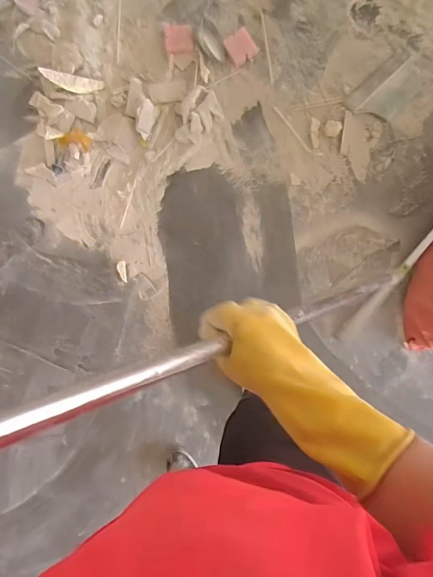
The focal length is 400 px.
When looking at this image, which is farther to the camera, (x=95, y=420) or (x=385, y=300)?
(x=95, y=420)

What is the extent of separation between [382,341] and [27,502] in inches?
45.46

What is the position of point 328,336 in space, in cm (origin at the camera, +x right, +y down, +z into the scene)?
(30.9, 13.4, 111.8)

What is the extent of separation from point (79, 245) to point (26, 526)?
876 mm

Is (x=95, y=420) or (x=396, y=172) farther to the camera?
(x=95, y=420)

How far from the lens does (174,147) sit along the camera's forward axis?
1.104 metres

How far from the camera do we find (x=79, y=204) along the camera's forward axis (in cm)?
116.3

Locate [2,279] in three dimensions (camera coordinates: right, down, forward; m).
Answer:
(-0.637, -0.028, 1.198)

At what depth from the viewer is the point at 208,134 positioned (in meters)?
1.091

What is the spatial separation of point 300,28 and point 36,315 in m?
1.078

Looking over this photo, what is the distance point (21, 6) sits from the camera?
3.534 ft

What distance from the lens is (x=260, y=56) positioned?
106.0cm

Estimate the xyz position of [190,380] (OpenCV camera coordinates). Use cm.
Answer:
(-7.8, 27.5, 120.1)

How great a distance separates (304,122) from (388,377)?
0.727 meters

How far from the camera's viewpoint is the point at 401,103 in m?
1.029

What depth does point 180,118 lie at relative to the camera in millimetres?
1087

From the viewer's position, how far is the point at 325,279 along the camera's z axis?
1.106 metres

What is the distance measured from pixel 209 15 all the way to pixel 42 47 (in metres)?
0.460

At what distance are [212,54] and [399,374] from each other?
989mm

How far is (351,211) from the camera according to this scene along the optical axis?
108.3cm
